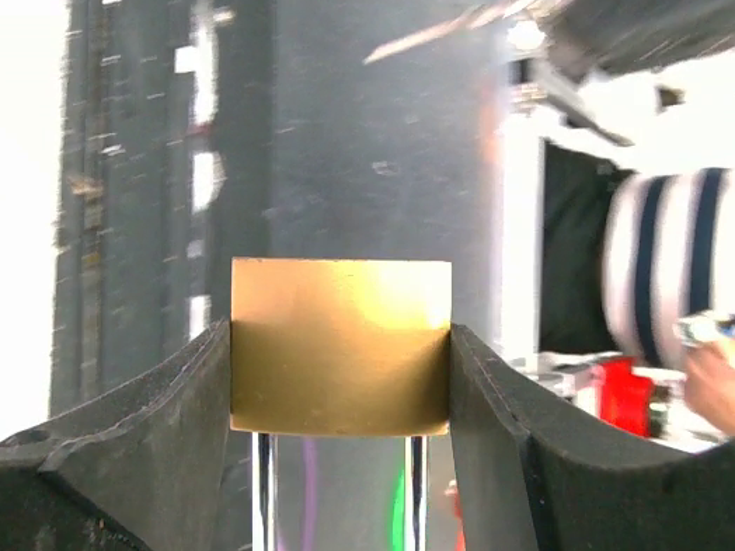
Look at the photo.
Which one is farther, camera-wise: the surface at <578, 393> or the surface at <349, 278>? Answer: the surface at <578, 393>
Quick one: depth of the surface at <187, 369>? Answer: ~10.6 cm
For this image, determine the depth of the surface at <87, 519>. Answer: ~6.3 cm
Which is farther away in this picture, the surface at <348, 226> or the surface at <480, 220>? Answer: the surface at <480, 220>
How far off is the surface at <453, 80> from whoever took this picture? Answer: ~60.1 cm
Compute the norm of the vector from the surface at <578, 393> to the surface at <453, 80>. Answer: ~51.1 cm
